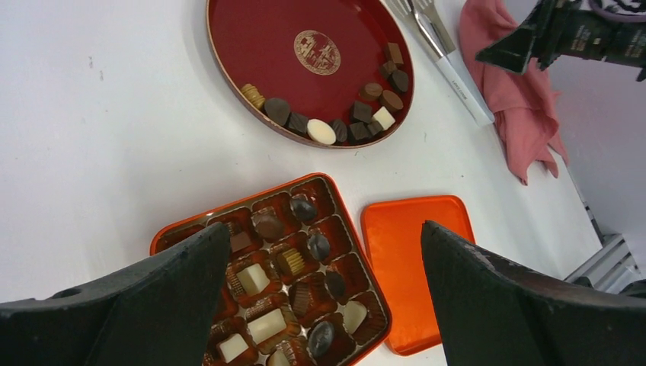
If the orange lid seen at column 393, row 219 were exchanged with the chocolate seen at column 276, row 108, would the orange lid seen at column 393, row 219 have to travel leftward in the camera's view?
yes

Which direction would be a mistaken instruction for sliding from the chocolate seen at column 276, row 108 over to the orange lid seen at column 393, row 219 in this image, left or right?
left

